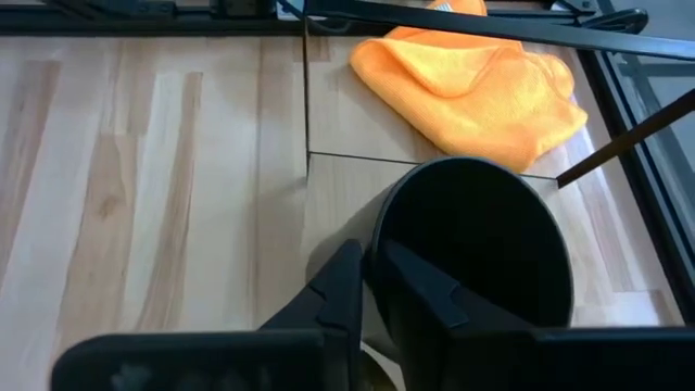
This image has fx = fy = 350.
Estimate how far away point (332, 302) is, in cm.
6.7
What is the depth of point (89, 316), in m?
0.258
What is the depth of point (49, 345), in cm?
24.9
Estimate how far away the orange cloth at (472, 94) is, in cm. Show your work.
Real size ≈ 22.8 cm
Endpoints: (351, 61), (582, 124)
Size in pixels = √((582 - 351)² + (124 - 61)²) = 239 px
Depth = focal length × real size / size in pixels = 350 × 22.8 / 239 = 33.4 cm
